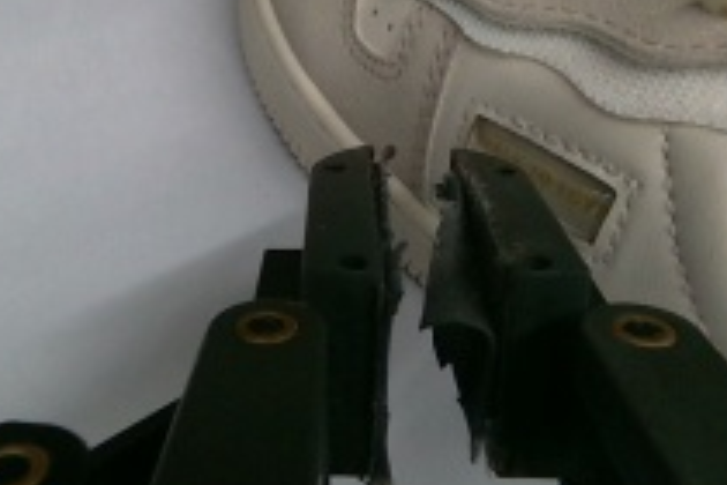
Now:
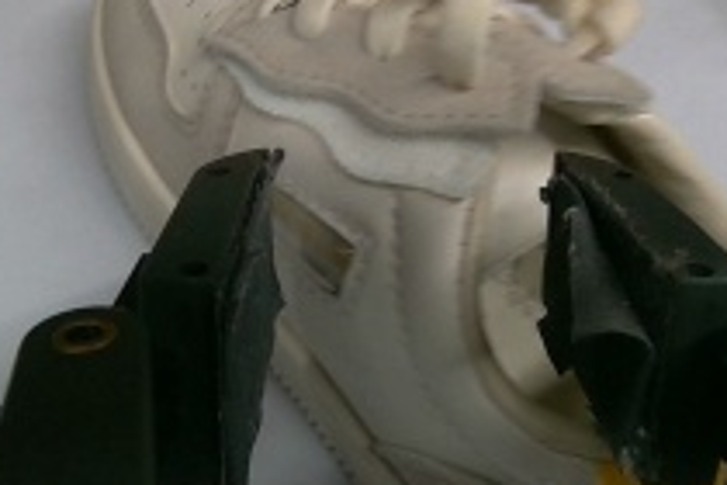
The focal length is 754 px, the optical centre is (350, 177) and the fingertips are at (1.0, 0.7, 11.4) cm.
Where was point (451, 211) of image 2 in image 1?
out of view
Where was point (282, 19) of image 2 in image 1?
out of view
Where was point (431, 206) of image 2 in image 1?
[711, 143]
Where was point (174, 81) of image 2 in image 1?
[365, 21]
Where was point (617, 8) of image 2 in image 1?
out of view
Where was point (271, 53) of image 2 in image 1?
out of view
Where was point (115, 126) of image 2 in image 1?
[290, 73]
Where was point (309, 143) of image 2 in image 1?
[549, 81]
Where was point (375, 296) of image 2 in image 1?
[645, 242]
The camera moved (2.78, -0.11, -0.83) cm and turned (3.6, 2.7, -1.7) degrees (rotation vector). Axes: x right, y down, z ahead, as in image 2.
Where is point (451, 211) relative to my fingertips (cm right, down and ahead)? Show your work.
Same point in image 1: out of view, so can't triangulate
Depth ≈ 10.0 cm
Right of the camera = (x - centre x) × depth / focal length = (451 - 350) × 10.0 / 754 = 1.3 cm
Down from the camera = (y - centre y) × depth / focal length = (211 - 177) × 10.0 / 754 = 0.5 cm
From the fingertips = (right, down, depth) - fingertips = (1.3, 0.5, 10.0) - (1.0, 0.7, 11.4) = (0.3, -0.2, -1.4) cm
Would closing now pinch that exact spot? yes
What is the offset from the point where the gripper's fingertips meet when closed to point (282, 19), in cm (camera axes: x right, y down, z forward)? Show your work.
Same point in image 1: out of view, so can't triangulate
Depth ≈ 12.5 cm
Right of the camera = (x - centre x) × depth / focal length = (282 - 350) × 12.5 / 754 = -1.1 cm
Down from the camera = (y - centre y) × depth / focal length = (19 - 177) × 12.5 / 754 = -2.6 cm
From the fingertips = (right, down, depth) - fingertips = (-1.1, -2.6, 12.5) - (1.0, 0.7, 11.4) = (-2.1, -3.3, 1.1) cm
Would closing now pinch that exact spot? no
